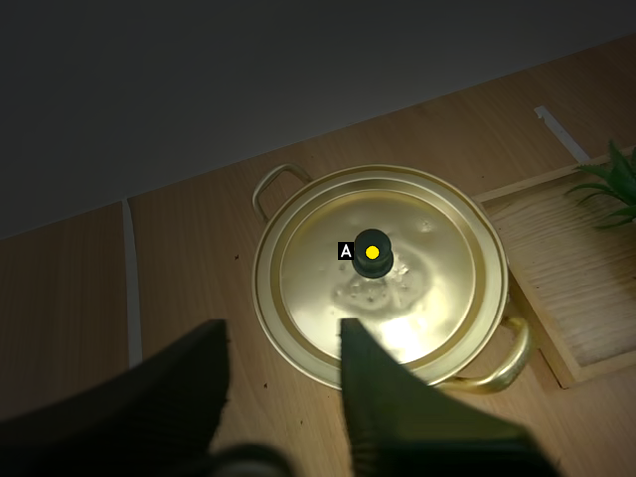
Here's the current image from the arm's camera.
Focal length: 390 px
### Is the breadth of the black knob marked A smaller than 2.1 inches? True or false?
true

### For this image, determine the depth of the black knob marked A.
9.4 inches

